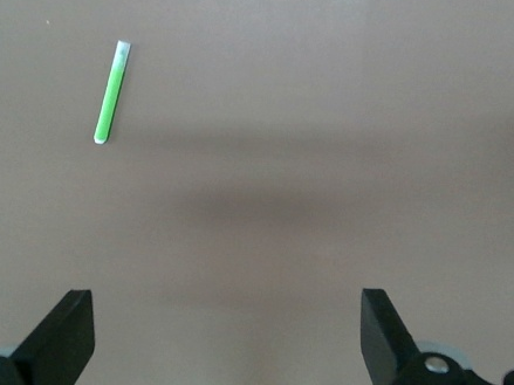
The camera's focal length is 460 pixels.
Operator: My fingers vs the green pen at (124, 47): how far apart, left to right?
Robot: left: 15.0 cm
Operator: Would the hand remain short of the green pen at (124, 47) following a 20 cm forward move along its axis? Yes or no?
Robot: yes
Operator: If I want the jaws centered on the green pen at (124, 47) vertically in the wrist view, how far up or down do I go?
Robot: up: 12.6 cm
